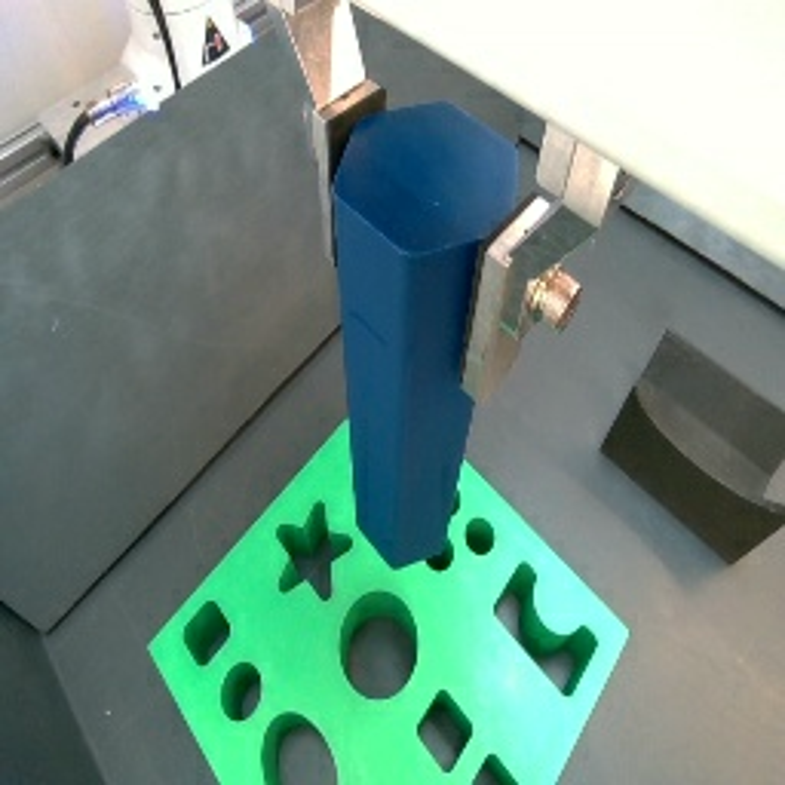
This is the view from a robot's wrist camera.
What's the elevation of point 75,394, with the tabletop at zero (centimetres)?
8.8
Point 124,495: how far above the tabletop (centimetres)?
2.9
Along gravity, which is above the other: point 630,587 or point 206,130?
point 206,130
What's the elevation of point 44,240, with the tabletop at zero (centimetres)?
15.2
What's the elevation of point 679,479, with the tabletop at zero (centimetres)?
3.4
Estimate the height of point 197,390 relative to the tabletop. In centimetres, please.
4.1
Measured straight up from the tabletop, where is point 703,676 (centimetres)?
0.0
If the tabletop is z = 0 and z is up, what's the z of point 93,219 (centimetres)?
14.4
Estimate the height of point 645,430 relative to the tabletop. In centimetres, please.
4.9
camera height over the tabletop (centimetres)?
38.3
